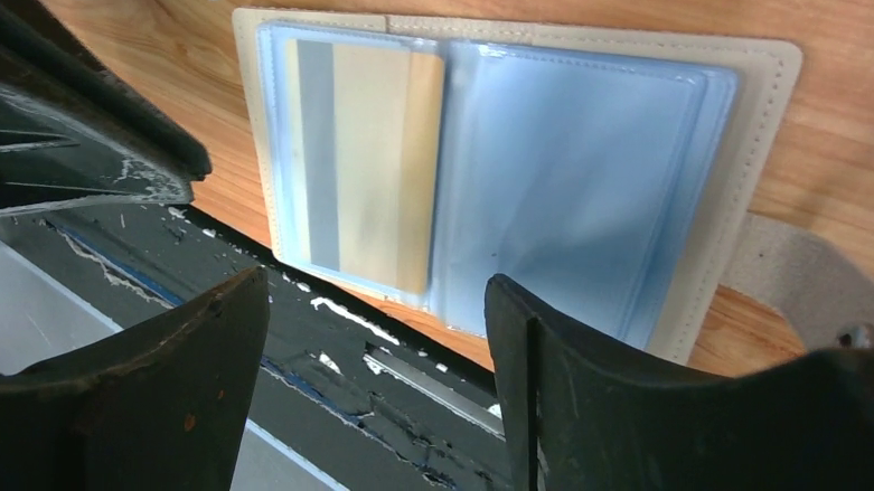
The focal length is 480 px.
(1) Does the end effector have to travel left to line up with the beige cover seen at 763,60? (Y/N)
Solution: N
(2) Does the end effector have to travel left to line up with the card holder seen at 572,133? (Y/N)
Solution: N
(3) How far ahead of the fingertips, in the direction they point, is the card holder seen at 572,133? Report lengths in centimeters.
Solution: approx. 2.1 cm
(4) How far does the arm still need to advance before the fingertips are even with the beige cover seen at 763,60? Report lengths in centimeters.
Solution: approx. 1.5 cm
